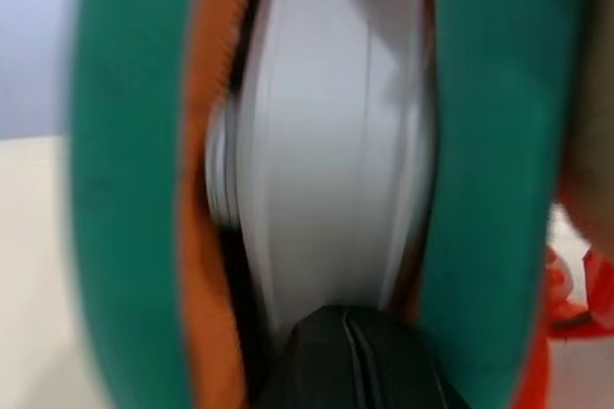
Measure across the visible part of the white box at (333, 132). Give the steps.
Real size: about 2.9 cm
Endpoints: (213, 132), (433, 132)
Size in pixels = 433 - 213 = 220 px
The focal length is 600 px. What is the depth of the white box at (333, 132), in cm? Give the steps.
Distance from the camera = focal length * real size / size in pixels = 600 * 2.9 / 220 = 7.9 cm
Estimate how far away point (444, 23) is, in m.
0.071
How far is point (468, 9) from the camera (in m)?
0.069
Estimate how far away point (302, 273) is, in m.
0.084
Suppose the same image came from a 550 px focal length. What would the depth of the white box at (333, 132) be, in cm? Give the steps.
Distance from the camera = focal length * real size / size in pixels = 550 * 2.9 / 220 = 7.2 cm
